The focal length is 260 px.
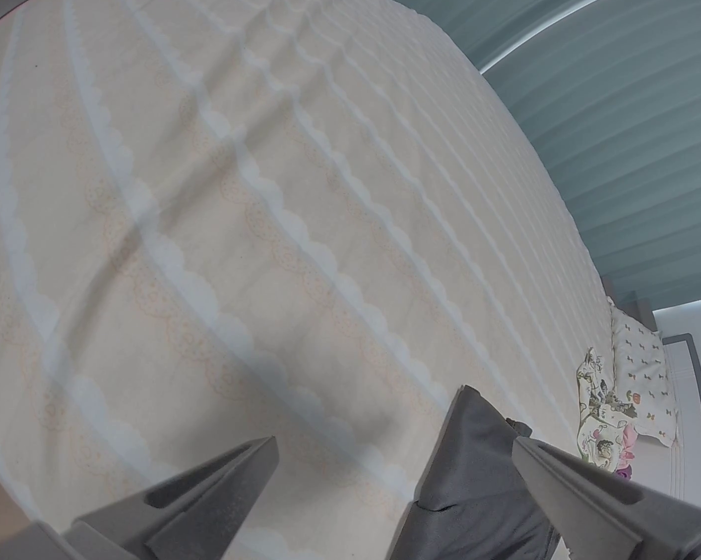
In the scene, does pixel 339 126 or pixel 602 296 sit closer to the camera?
pixel 339 126

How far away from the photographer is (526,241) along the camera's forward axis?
0.414 metres

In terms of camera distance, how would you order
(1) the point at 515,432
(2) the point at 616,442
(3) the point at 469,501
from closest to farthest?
(3) the point at 469,501
(1) the point at 515,432
(2) the point at 616,442

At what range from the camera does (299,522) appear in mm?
107

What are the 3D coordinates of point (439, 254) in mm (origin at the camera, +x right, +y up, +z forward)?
(89, 27, 250)

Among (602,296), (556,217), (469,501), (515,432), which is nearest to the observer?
(469,501)

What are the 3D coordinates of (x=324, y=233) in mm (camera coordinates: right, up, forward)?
(-19, 33, 188)

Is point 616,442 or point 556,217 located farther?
point 556,217

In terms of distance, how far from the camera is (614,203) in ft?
3.088

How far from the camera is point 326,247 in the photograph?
18.4 centimetres

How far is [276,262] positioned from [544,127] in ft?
5.085

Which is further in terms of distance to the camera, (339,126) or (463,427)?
(339,126)

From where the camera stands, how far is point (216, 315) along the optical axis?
13.3 centimetres

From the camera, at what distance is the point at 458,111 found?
0.449 metres

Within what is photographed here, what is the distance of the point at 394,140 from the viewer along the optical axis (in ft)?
0.913

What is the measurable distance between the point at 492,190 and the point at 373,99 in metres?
0.250

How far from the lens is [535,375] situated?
0.288 metres

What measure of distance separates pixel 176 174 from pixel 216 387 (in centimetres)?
12.8

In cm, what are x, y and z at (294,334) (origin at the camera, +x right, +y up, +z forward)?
(-3.4, -3.2, 15.2)

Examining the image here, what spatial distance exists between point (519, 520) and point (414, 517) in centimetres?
15.9

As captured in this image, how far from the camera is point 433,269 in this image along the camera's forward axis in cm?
23.7

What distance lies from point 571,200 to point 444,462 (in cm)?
160.5

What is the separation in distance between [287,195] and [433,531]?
258mm
